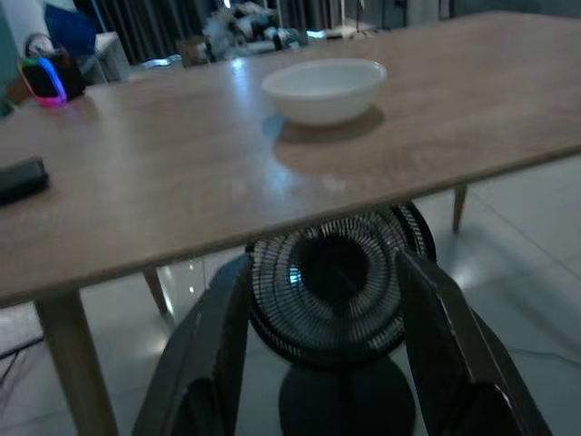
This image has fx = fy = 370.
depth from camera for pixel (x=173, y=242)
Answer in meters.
Approximately 0.276 m
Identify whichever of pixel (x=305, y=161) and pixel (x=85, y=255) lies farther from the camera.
Pixel (x=305, y=161)
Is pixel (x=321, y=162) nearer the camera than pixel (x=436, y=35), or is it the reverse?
Pixel (x=321, y=162)
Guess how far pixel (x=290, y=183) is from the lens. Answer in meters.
Approximately 0.329 m
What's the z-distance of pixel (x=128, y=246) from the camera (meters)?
Approximately 0.280 m
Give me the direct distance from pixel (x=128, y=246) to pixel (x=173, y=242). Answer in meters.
Approximately 0.034 m
